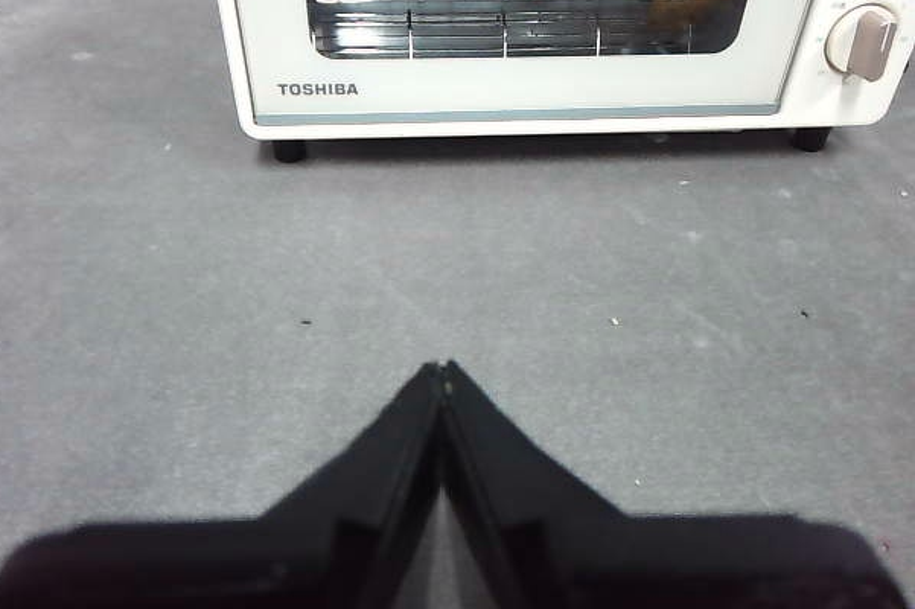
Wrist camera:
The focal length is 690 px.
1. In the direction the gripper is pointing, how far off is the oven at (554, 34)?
0.279 metres.
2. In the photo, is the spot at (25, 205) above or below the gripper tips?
Above.
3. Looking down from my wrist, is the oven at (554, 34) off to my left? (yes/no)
No.
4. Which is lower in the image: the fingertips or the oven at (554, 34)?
The fingertips.
